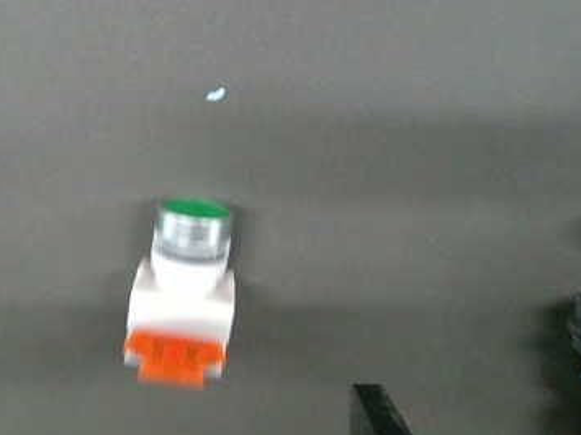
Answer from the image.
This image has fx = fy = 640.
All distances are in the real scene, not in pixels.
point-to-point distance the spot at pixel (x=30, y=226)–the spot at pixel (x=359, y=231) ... 125 mm
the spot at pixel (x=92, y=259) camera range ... 238 mm
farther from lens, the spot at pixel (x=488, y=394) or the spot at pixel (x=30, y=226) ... the spot at pixel (x=488, y=394)
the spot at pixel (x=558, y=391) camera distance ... 277 mm
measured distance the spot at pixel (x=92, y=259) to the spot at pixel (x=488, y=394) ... 170 mm
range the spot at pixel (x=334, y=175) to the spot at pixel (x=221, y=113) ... 47 mm
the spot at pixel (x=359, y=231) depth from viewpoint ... 245 mm
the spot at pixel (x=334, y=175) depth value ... 237 mm
